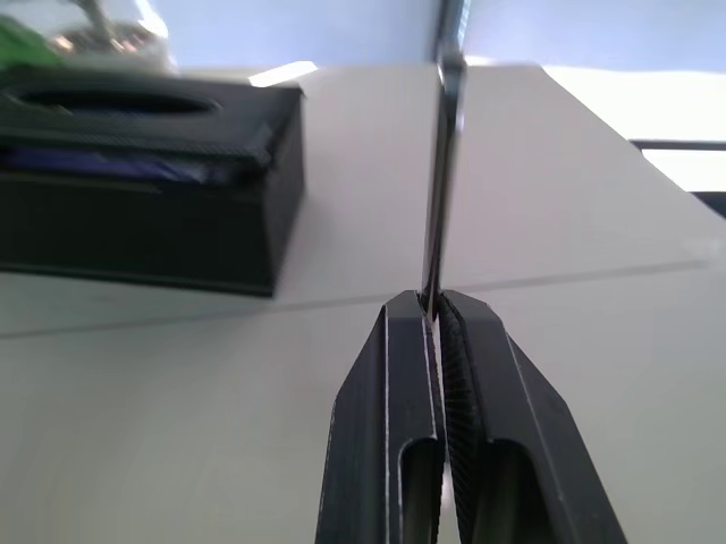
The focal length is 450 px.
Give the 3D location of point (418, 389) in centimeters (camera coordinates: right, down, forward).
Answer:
(0.8, 1.7, 6.3)

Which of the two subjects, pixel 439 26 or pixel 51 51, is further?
pixel 439 26

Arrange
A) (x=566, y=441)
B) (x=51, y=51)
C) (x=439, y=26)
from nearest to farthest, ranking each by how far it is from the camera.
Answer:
(x=566, y=441)
(x=51, y=51)
(x=439, y=26)

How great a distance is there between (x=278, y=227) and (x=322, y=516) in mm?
227

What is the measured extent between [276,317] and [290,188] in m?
0.086

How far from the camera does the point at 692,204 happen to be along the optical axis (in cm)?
39.5

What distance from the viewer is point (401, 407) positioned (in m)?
0.061

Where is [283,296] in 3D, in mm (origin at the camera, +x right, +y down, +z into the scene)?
(-47, 16, 275)

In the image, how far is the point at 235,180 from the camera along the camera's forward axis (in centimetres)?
23.4

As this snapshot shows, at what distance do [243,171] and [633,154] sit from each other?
16.21 inches

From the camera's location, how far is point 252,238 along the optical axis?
0.820 ft

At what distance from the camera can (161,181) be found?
23.1cm

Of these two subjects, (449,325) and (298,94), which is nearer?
(449,325)

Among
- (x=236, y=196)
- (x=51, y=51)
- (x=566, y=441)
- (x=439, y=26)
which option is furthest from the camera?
(x=439, y=26)

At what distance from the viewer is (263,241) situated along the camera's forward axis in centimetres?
25.1

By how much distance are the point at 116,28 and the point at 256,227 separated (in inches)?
9.62

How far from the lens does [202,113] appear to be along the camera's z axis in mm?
279

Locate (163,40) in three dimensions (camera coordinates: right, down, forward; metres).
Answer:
(-0.170, -0.201, 0.386)

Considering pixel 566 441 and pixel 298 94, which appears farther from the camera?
pixel 298 94

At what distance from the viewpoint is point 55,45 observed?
32.6 centimetres

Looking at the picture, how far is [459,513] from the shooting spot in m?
0.066

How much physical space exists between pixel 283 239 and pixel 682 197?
1.190 ft

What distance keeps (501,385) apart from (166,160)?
0.724 ft
